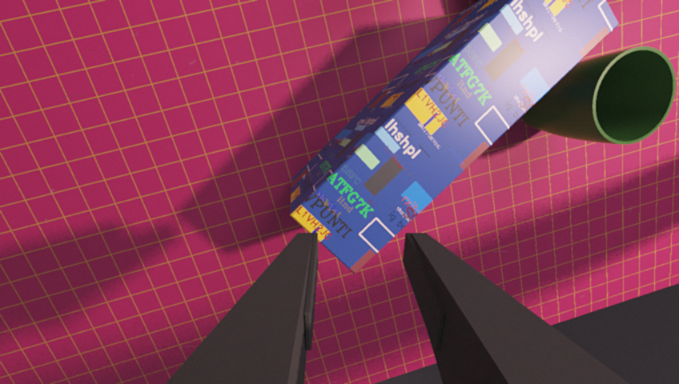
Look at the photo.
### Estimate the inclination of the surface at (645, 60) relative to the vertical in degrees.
1°

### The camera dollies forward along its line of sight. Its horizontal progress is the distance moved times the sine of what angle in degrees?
15°

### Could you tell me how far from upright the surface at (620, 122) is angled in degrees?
4°

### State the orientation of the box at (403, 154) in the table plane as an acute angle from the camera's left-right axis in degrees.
44°

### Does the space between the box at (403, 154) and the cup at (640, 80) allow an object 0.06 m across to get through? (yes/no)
no

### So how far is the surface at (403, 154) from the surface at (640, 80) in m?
0.19 m

